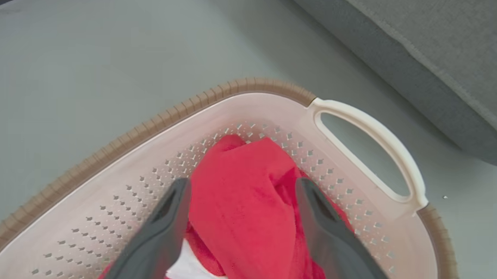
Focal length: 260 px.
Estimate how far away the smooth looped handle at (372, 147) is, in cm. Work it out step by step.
Actual size: about 11.2 cm
Edges: (321, 99), (427, 199)
Size in pixels = sqrt((427 - 321)^2 + (199 - 99)^2) = 146 px
Depth = focal length * actual size / size in pixels = 260 * 11.2 / 146 = 19.9 cm
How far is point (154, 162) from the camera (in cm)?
22.6
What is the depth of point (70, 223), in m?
0.195
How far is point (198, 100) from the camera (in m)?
0.207
